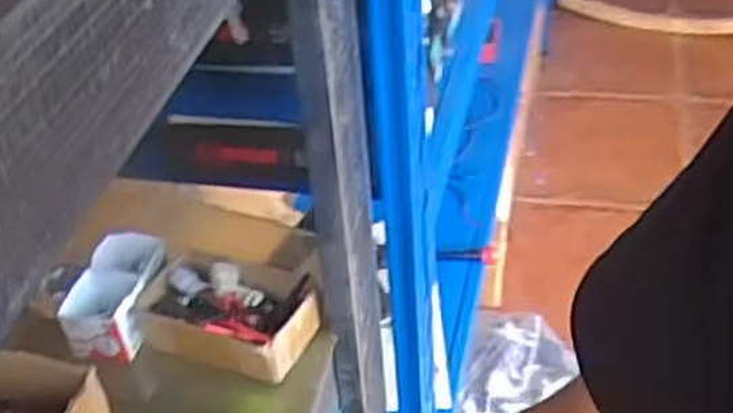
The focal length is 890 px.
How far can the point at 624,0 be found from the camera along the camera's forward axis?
2.467 metres

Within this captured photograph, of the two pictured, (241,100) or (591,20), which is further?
(591,20)

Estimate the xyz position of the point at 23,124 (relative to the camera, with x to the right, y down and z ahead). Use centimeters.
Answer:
(-11.2, -2.7, 28.9)

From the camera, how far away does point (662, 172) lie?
6.656 ft

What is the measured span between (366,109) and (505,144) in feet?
3.259

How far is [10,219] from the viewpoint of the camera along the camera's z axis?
28.6cm

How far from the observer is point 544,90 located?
2271 millimetres

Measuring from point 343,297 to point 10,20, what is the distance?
17.88 inches

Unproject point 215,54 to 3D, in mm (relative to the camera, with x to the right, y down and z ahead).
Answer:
(-128, -129, 760)

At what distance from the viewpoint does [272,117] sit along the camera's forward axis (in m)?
0.780

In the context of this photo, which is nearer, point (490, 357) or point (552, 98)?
point (490, 357)

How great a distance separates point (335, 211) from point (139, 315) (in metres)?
0.184

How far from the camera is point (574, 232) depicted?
2006mm

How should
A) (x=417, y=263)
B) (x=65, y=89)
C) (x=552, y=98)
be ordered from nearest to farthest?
(x=65, y=89) < (x=417, y=263) < (x=552, y=98)

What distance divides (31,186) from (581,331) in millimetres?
198

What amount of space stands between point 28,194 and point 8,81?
0.040 meters

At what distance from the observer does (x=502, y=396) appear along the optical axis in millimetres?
1429

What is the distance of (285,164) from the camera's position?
0.833 metres

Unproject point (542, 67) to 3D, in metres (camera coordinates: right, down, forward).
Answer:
(0.447, -0.351, 2.303)

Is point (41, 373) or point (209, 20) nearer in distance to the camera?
point (209, 20)

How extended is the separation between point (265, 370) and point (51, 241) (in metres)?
0.389

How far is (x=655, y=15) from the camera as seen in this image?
240.1 cm

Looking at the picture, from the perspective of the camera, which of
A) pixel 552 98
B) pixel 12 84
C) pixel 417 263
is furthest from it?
pixel 552 98
